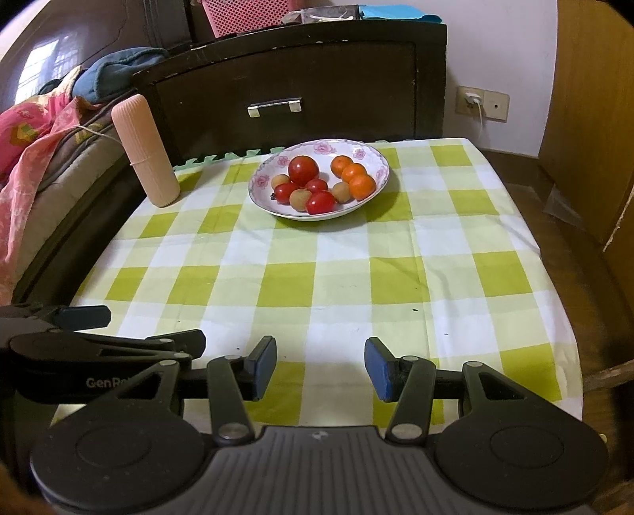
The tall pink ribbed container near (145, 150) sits 35.2 cm from the camera.
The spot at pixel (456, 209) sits 33.3 cm from the camera.
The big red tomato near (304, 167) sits 36.7 cm from the camera.
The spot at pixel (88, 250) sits 37.3 cm from the camera.
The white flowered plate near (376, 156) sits 37.7 cm from the camera.
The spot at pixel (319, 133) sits 46.7 cm from the camera.
